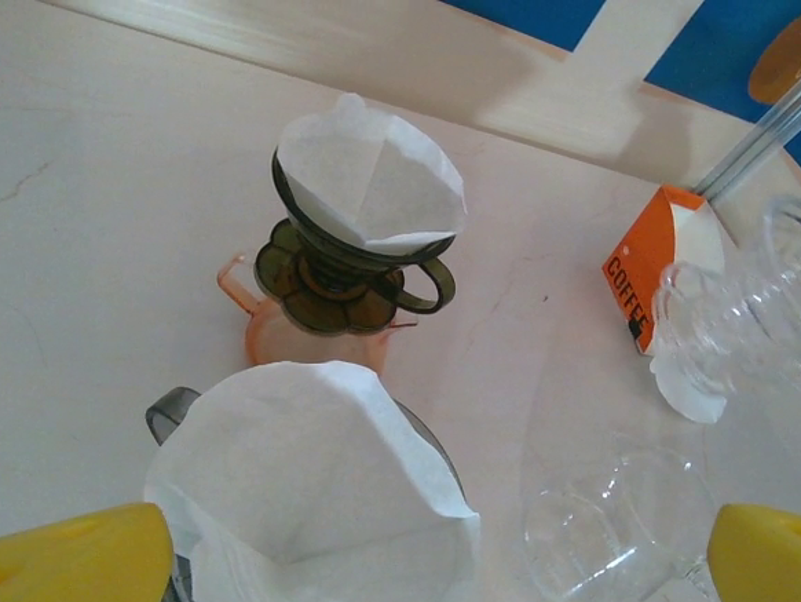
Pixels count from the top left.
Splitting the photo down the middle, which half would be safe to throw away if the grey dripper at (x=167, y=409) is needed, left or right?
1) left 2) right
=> 2
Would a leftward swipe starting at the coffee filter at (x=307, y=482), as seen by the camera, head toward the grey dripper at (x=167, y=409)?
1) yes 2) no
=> 1
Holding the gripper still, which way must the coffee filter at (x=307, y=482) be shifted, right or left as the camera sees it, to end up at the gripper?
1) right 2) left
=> 1
